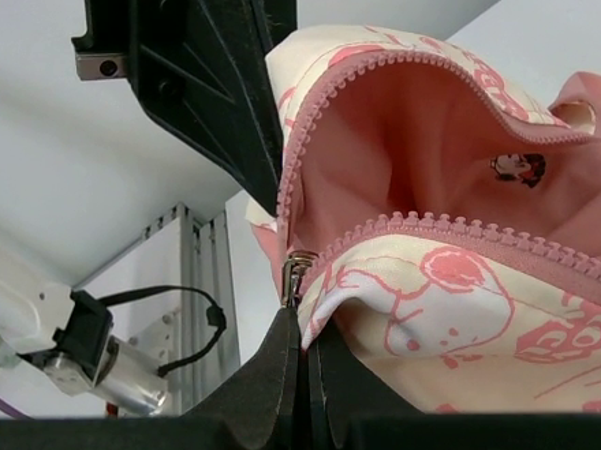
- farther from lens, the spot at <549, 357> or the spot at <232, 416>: the spot at <549, 357>
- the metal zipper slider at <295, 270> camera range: 13.7 cm
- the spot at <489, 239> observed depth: 11.6 cm
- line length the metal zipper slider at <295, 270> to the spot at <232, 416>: 6.2 cm
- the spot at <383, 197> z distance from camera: 16.6 cm
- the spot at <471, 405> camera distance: 12.9 cm
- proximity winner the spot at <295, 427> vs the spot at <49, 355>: the spot at <295, 427>
